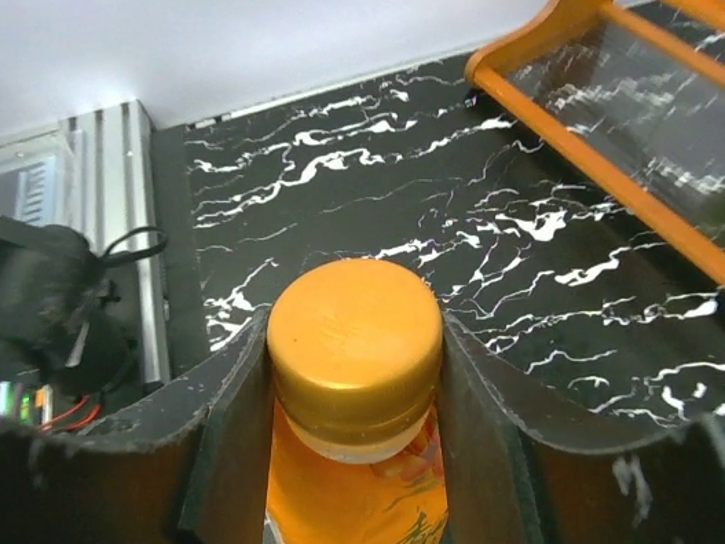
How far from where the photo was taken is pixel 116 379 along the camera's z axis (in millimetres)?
403

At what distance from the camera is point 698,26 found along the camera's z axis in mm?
556

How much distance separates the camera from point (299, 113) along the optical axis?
0.554 metres

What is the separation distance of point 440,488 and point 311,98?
1.616 feet

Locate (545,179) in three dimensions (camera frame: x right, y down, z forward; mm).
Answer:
(162, -82, 475)

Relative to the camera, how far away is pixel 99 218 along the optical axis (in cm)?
51.1

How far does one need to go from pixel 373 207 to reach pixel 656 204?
0.232m

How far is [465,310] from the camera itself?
41.8 cm

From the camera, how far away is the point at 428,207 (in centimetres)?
47.3

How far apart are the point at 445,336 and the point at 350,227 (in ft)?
1.144

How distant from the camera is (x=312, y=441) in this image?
12.0 cm

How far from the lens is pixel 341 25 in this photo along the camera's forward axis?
0.580 metres

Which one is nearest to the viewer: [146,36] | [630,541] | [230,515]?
[630,541]

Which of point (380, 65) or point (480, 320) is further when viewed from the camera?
point (380, 65)

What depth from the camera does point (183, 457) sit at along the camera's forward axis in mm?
68

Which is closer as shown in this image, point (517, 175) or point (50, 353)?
point (50, 353)

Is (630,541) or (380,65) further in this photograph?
(380,65)

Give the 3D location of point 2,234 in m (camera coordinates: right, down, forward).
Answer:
(-0.209, -0.022, 0.310)

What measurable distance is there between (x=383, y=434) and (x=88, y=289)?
283 mm

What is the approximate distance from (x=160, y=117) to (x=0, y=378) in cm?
38.2

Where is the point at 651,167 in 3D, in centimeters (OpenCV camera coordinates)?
(25.4, -9.2, 46.7)

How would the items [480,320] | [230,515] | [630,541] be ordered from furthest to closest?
[480,320]
[230,515]
[630,541]

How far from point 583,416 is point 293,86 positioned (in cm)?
60.7
